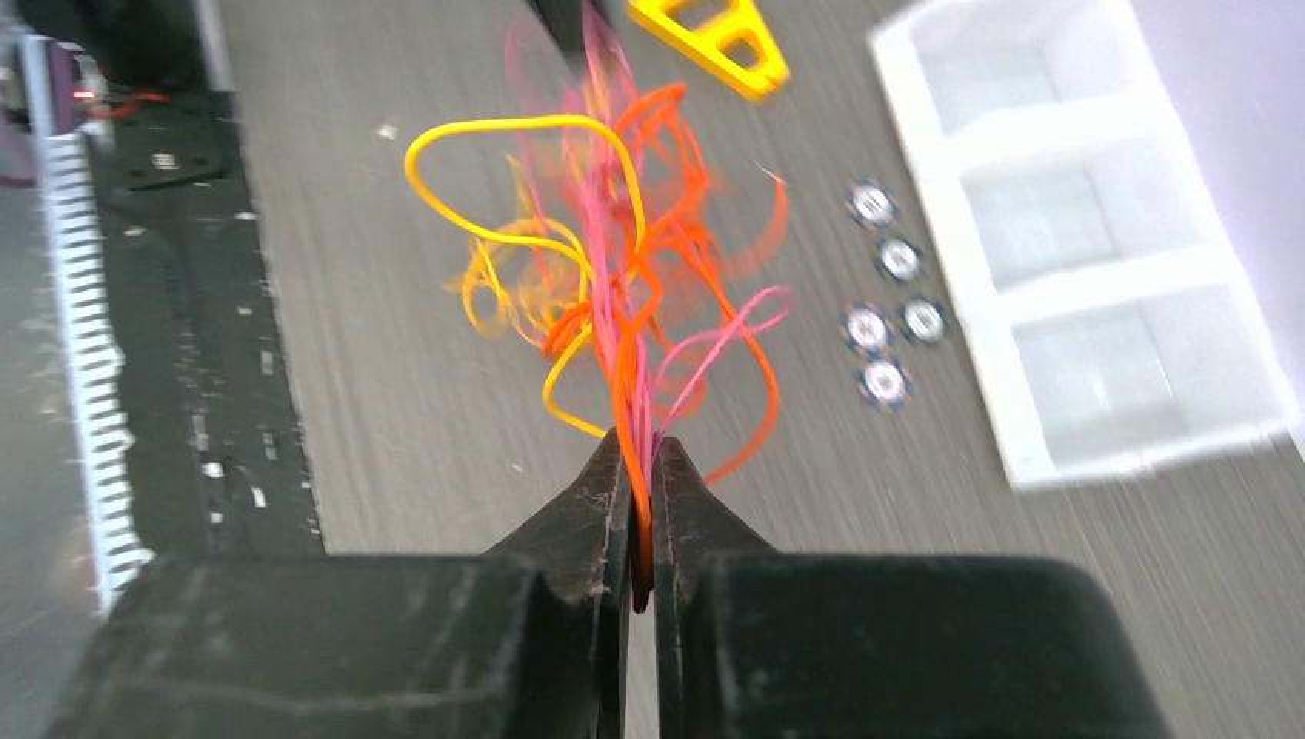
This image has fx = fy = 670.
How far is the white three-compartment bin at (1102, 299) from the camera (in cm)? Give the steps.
True span ≈ 19.0 cm
Edges: (943, 271), (1204, 187)
Span in pixels = sqrt((1204 - 943)^2 + (271 - 187)^2) = 274 px
Distance = focal length * true span / span in pixels = 670 * 19.0 / 274 = 46.5 cm
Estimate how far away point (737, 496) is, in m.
0.458
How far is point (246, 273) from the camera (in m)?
0.457
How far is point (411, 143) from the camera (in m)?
0.493
